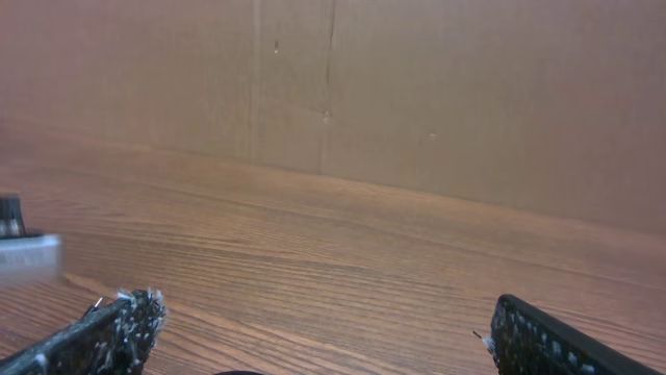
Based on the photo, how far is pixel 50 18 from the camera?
2.217 ft

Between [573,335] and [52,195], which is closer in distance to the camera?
[573,335]

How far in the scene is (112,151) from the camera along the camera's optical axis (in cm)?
68.4

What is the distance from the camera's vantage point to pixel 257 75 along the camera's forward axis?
2.027ft

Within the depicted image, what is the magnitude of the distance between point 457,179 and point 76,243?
574 millimetres

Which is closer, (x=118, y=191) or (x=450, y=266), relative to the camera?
(x=450, y=266)

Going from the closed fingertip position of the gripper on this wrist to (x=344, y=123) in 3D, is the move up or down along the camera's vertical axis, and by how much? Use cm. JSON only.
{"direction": "up", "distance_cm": 14.7}

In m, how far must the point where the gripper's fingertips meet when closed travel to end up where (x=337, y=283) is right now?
0.295

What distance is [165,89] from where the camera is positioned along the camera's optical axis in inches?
26.45

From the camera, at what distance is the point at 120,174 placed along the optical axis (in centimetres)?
59.1

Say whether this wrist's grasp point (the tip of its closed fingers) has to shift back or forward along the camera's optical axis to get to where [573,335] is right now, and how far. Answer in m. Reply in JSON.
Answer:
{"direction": "back", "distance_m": 0.026}

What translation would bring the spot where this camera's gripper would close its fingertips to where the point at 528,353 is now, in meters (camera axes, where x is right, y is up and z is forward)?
(0.047, -0.005, -0.016)

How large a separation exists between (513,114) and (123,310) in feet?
1.946

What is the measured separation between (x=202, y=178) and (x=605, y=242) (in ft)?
2.158

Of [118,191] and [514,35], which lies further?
[118,191]

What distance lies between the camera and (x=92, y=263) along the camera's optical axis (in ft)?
1.242

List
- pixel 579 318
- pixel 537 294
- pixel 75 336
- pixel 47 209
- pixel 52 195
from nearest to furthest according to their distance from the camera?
1. pixel 75 336
2. pixel 579 318
3. pixel 537 294
4. pixel 47 209
5. pixel 52 195

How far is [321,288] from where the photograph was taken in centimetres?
37.2

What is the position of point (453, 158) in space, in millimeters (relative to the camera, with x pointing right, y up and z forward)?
(214, 46, 588)

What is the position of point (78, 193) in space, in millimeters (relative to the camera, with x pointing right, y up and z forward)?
(-389, -12, 518)

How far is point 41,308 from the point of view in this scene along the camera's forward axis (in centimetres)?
31.6

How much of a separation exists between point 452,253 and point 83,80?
31.43 inches

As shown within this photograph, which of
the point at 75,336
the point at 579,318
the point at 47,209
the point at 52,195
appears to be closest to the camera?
the point at 75,336

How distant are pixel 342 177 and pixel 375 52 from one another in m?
0.230

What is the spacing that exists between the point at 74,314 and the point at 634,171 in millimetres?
764

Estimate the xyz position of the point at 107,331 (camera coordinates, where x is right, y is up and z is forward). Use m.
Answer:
(-0.047, -0.031, 0.071)

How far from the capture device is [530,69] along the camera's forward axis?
0.512m
